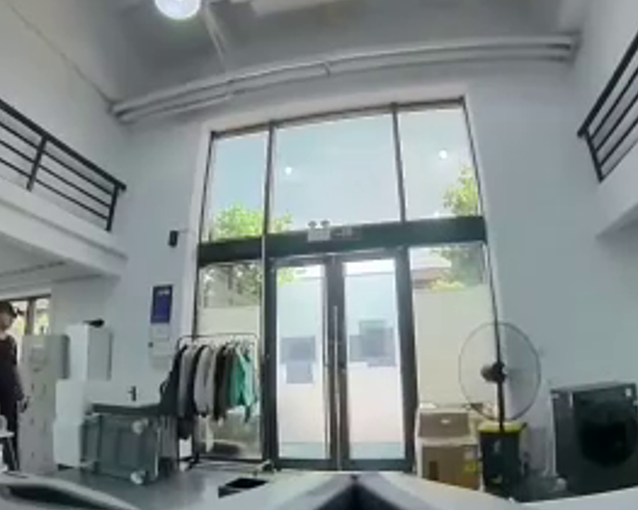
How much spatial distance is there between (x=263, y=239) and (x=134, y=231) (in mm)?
1908

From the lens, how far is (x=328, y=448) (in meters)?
3.774

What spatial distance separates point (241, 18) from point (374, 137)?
2631 millimetres

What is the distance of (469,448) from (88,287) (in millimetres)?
5224

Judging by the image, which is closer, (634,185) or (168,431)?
(634,185)

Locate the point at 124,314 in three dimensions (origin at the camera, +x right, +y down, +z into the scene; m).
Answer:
(-2.594, 0.751, 4.592)

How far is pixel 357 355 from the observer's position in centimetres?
402.6

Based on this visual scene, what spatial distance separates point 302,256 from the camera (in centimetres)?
449.3

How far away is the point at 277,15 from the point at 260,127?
165.2 cm

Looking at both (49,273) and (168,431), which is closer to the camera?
(168,431)

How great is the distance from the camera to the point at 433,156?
4605 mm

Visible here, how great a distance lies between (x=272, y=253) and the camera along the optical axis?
15.087 ft

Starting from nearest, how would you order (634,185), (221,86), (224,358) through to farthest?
(634,185)
(224,358)
(221,86)

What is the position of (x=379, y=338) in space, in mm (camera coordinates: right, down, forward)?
(682, 944, 4023)

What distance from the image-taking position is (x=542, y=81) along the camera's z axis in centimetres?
431.1

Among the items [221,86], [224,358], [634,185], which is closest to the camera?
[634,185]

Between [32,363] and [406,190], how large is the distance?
17.705 ft

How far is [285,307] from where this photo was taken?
441.7 cm

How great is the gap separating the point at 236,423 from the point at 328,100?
439.3 cm

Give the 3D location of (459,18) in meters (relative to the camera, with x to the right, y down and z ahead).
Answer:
(1.949, -3.455, 4.644)

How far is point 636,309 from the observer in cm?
320.1

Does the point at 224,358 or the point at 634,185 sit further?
the point at 224,358

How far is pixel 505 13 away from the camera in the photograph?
4504 mm
